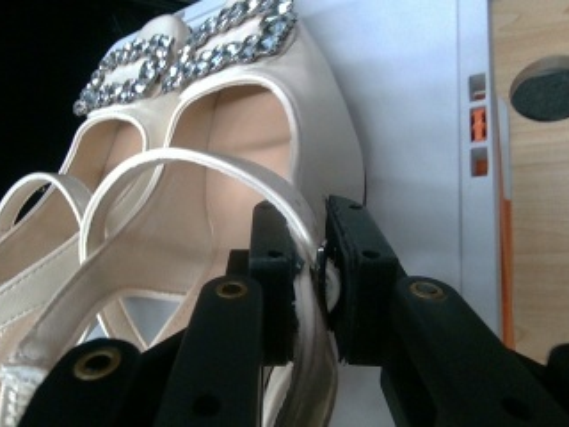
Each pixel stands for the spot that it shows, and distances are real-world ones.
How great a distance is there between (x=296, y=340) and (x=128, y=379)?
0.037 metres

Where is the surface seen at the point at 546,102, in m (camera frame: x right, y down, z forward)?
(0.183, -0.078, 0.276)

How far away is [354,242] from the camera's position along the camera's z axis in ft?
0.268

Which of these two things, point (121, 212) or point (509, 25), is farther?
point (509, 25)

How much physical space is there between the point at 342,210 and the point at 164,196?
0.081 metres

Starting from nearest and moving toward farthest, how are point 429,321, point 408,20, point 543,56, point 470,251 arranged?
point 429,321 < point 470,251 < point 408,20 < point 543,56

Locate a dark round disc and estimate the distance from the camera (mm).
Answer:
(555, 86), 276 mm

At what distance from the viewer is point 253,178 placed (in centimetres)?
9.3

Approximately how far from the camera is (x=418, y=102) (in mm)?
146

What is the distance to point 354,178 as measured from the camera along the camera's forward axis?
140 mm

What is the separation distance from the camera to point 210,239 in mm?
172

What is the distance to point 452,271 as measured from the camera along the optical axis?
0.129 metres

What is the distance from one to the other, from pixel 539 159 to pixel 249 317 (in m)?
0.276

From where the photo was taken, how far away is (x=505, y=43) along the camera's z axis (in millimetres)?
298

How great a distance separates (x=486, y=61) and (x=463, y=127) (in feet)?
0.078

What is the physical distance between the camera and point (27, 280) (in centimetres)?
10.7

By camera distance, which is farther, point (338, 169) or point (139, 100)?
point (139, 100)

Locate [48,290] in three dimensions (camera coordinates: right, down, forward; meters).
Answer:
(-0.072, 0.024, 0.114)
